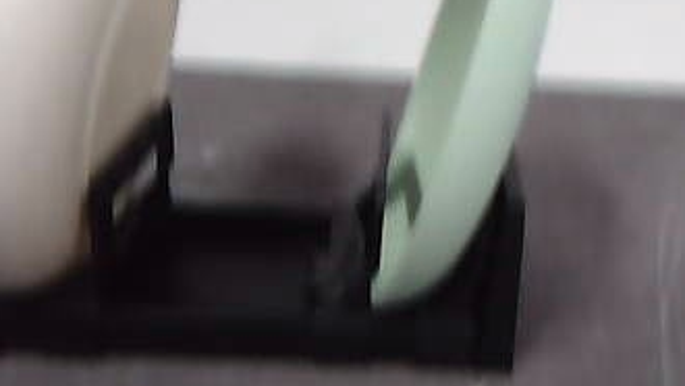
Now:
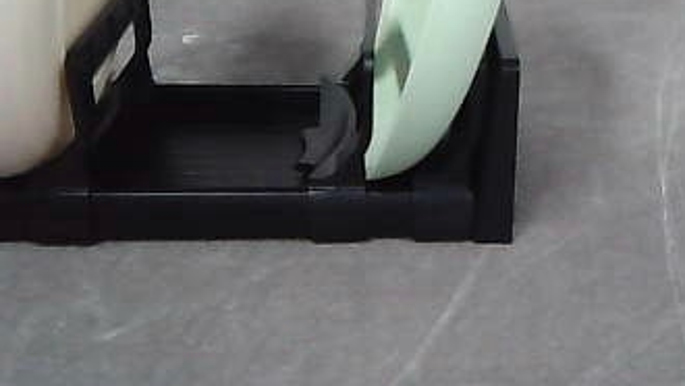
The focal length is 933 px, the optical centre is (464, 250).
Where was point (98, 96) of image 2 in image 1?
[116, 216]
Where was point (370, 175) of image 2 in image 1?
[375, 305]
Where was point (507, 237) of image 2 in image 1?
[507, 368]
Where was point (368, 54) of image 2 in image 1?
[380, 187]
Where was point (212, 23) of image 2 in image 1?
[232, 141]
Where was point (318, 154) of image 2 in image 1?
[326, 278]
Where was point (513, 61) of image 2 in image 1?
[519, 193]
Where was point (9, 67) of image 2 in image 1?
[34, 190]
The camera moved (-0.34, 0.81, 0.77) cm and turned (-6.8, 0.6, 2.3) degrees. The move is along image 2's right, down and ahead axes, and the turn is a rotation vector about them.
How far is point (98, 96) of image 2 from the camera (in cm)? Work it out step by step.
Match in image 1: (116, 216)
Lens distortion: small
Without the rotation = (116, 216) rotated by (6.8, -0.6, -2.3) degrees = (98, 118)
Parallax in y = 118 − 96 = 22 px
Pixels from centre = 118 − 250 = -132 px
Depth = (focal length × move down − pixels from centre × move ahead) ÷ parallax = (933 × 0.81 − (-132) × 0.77) ÷ 22 = (755.73 − (-101.64)) ÷ 22 = 857.37 ÷ 22 = 39.0 cm
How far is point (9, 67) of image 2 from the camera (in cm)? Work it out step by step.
Match in image 1: (34, 190)
Lens distortion: small
Without the rotation = (34, 190) rotated by (6.8, -0.6, -2.3) degrees = (12, 95)
Parallax in y = 95 − 67 = 28 px
Pixels from centre = 95 − 250 = -155 px
Depth = (focal length × move down − pixels from centre × move ahead) ÷ parallax = (933 × 0.81 − (-155) × 0.77) ÷ 28 = (755.73 − (-119.35)) ÷ 28 = 875.08 ÷ 28 = 31.3 cm
